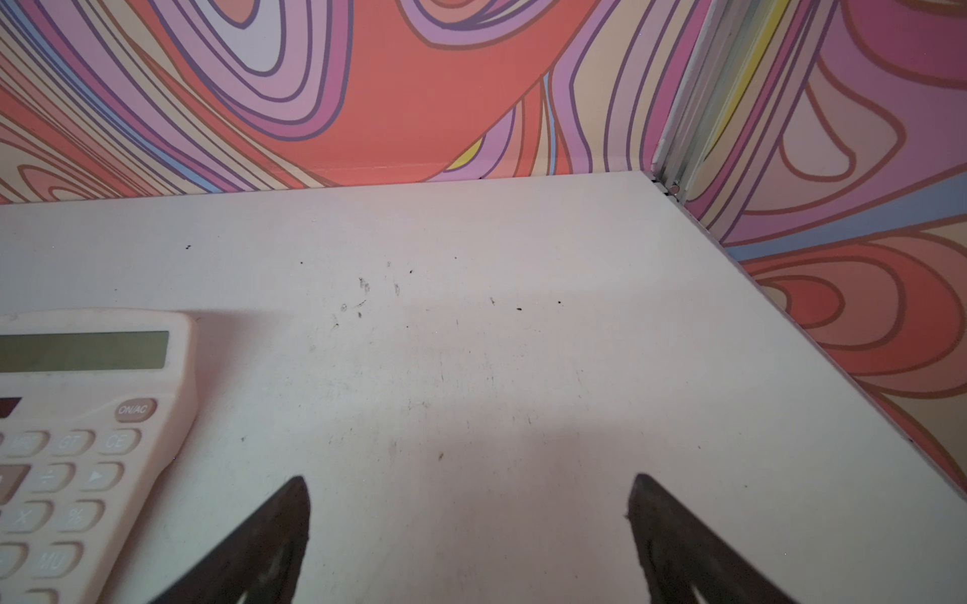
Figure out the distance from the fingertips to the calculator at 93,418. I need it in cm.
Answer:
19
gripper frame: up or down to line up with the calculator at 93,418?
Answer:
down
